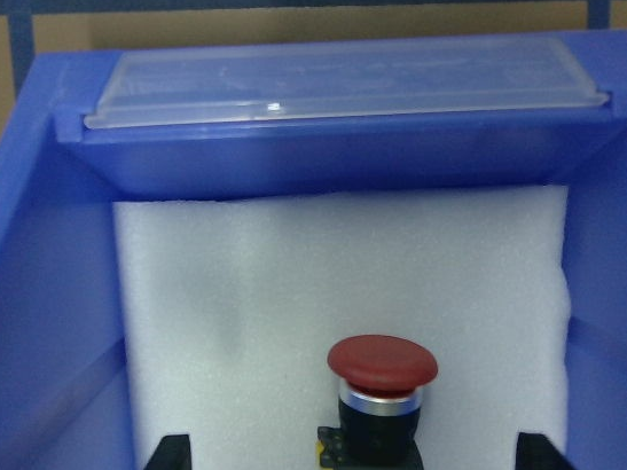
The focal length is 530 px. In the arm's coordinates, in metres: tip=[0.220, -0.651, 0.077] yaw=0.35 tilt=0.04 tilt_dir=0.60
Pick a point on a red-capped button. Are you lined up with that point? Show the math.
Red-capped button: at (382, 418)
Going straight down, the gripper lands at: (351, 416)
Gap right in the image: about 0.009 m
Gap up in the image: about 0.000 m
Image right, in the arm's axes = (cos(yaw), sin(yaw)) = (cos(0.35), sin(0.35)) = (0.939, 0.343)
Image up, in the arm's axes = (-sin(yaw), cos(yaw)) = (-0.343, 0.939)
Move = gap right * image right + gap up * image up = 0.009 * (0.939, 0.343) + 0.000 * (-0.343, 0.939) = (0.008, 0.003) m
New position = tip + move = (0.220, -0.651) + (0.008, 0.003) = (0.228, -0.648) m
Distance to move = sqrt(0.008^2 + 0.003^2) = 0.009 m
Lined up (within 0.02 m)? 0.009 < 0.02, so yes
